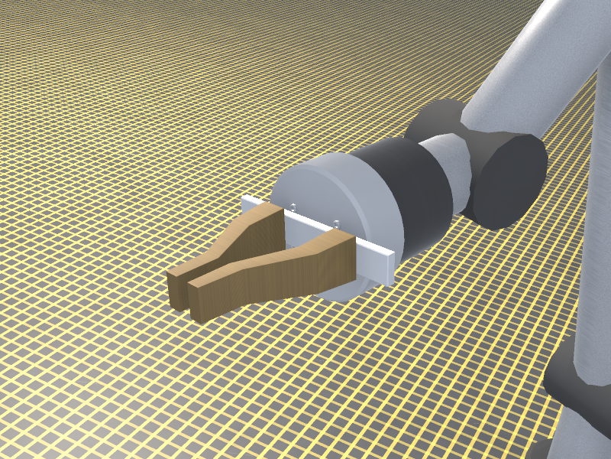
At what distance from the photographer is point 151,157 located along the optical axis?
55.01 inches

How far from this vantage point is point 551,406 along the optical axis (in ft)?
2.96

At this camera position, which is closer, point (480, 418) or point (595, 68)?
point (595, 68)

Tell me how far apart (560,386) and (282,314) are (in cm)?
38.0

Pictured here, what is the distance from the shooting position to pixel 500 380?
3.063 ft

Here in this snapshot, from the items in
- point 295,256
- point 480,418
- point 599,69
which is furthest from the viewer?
point 480,418

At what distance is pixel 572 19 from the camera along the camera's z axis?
502mm

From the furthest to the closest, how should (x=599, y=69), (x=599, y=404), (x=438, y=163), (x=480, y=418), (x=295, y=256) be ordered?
(x=480, y=418) → (x=599, y=404) → (x=599, y=69) → (x=438, y=163) → (x=295, y=256)

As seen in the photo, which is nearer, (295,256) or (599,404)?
(295,256)

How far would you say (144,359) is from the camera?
89.3 cm

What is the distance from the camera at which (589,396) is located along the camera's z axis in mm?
694

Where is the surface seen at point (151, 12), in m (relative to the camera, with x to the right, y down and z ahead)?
(-0.430, -0.605, 2.333)

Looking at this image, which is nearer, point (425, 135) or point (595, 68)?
point (595, 68)

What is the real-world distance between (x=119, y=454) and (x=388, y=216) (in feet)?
1.41

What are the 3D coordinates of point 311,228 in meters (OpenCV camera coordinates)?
(0.003, -0.001, 0.466)

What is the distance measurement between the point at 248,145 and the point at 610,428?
940mm

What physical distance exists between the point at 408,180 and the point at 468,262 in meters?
0.73

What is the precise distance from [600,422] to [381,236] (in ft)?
1.15

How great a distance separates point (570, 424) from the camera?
726 mm

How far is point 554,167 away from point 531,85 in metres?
1.11

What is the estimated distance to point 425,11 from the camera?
9.210 ft

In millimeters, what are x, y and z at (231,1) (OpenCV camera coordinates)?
(-231, -708, 2593)

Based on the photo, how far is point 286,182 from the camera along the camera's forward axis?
47.8 centimetres
